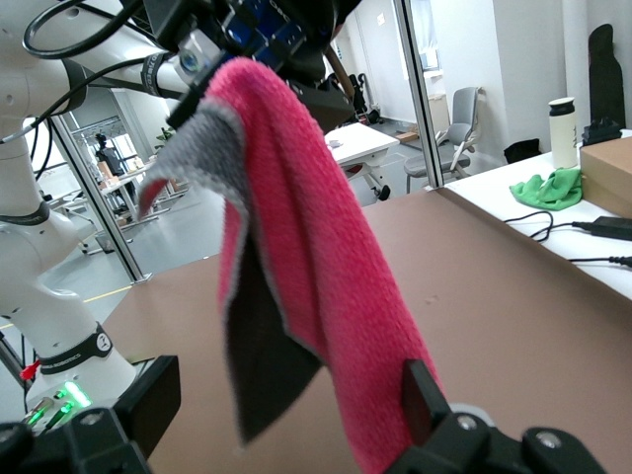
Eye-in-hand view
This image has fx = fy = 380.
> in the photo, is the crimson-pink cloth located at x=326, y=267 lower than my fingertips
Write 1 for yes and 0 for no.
0
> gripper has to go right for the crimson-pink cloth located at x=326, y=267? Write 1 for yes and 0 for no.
1
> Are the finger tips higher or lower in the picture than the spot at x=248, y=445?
higher
